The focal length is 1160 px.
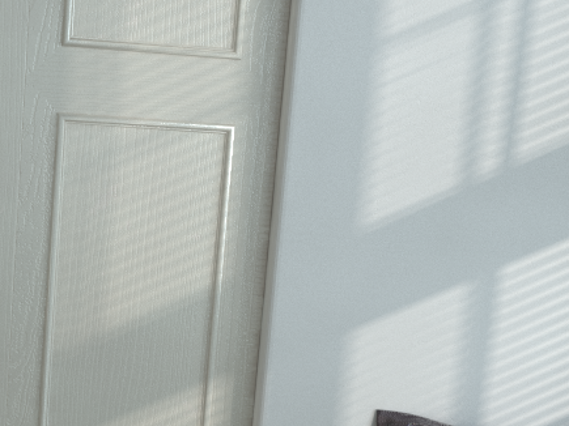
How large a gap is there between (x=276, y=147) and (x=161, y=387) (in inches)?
14.9

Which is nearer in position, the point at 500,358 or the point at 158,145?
the point at 158,145

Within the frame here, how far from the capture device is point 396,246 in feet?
5.33

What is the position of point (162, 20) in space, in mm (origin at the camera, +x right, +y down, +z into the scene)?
(-164, -260, 1549)

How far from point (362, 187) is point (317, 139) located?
94mm

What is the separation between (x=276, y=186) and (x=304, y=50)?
191mm

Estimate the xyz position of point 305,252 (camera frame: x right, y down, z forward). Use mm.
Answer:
(28, 55, 1605)

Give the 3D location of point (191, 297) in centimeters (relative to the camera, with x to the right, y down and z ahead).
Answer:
(-13, 12, 163)

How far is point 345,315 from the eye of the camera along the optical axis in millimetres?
1633

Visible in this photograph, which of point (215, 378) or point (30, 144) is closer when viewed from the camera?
point (30, 144)

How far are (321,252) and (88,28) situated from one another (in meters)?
0.44

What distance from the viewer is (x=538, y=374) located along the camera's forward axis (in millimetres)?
1696

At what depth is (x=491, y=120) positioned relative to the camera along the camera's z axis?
1.61 metres

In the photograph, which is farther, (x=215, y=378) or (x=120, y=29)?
(x=215, y=378)

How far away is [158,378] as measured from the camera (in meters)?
1.64

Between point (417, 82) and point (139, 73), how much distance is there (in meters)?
0.38

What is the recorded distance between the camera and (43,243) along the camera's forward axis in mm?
1577

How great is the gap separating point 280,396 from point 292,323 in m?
0.11

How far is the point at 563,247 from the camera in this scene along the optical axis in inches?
65.6

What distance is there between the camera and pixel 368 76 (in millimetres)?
1572

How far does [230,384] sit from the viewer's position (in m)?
1.66
